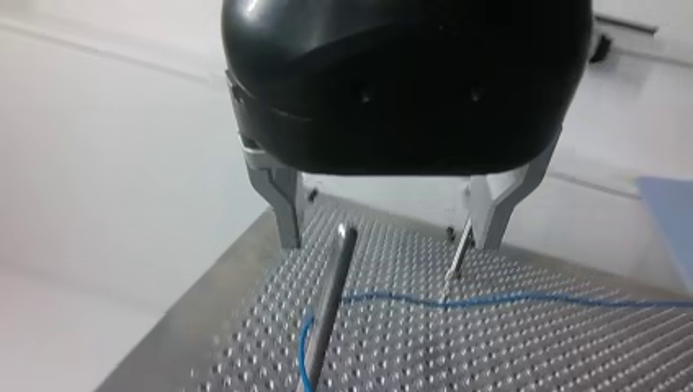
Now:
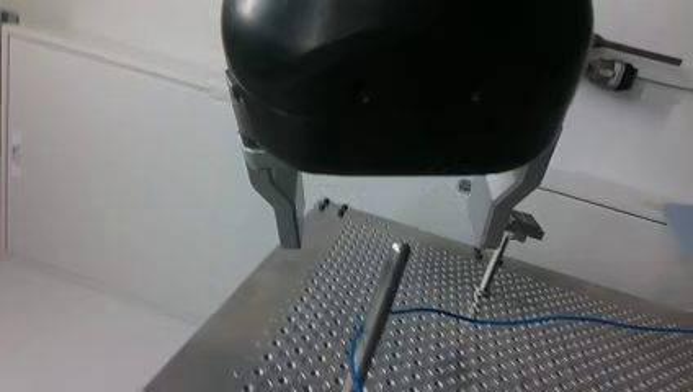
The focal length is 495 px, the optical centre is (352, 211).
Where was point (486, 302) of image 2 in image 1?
[457, 284]
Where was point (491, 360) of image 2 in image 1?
[460, 343]
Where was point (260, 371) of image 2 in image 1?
[219, 368]
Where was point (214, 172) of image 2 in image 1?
[186, 160]
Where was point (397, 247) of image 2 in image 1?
[343, 231]
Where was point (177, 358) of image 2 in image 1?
[129, 358]
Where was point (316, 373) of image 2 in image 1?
[278, 367]
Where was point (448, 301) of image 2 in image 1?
[419, 284]
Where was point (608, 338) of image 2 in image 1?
[580, 316]
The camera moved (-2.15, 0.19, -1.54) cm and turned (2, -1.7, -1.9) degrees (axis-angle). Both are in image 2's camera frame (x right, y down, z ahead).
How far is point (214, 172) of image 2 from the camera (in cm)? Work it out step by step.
In image 1: (186, 160)
Lens distortion: small
Corrected for the turn = (186, 160) rotated by (-2, 1.7, 1.9) degrees = (204, 173)
Disparity in x = 204 − 214 = -10 px
Pixels from centre = 204 − 352 = -148 px
Depth = (focal length × move right − pixels from centre × move ahead) / disparity = (495 × (-2.15) − (-148) × (-1.54)) / (-10) = (-1064.25 − 227.92) / (-10) = -1292.17 / (-10) = 129.2 cm
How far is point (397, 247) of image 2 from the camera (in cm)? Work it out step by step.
In image 1: (343, 231)
Lens distortion: small
Corrected for the turn = (343, 231) rotated by (-2, 1.7, 1.9) degrees = (357, 248)
Disparity in x = 357 − 397 = -40 px
Pixels from centre = 357 − 352 = 5 px
Depth = (focal length × move right − pixels from centre × move ahead) / disparity = (495 × (-2.15) − 5 × (-1.54)) / (-40) = (-1064.25 − (-7.7)) / (-40) = -1056.55 / (-40) = 26.4 cm
